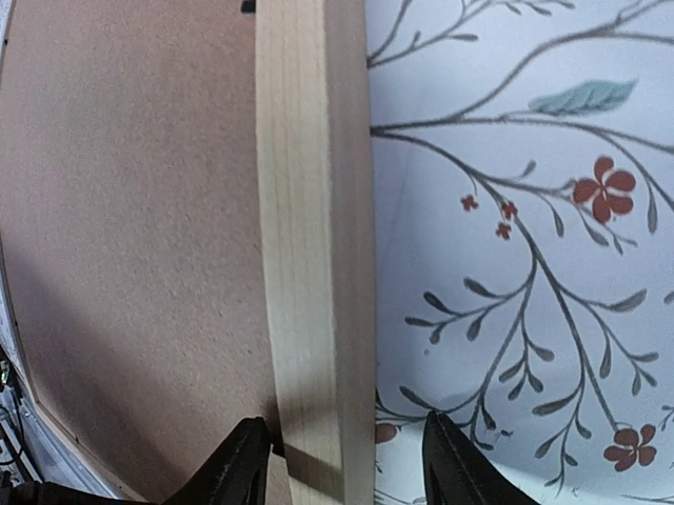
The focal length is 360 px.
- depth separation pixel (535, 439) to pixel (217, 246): 2.5 centimeters.
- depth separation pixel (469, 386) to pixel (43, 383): 12.8 centimeters.
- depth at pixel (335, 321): 7.8 centimeters.
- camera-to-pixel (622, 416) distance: 7.0 centimeters.
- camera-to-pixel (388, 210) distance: 9.2 centimeters.
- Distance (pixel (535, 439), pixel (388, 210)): 7.8 centimeters.
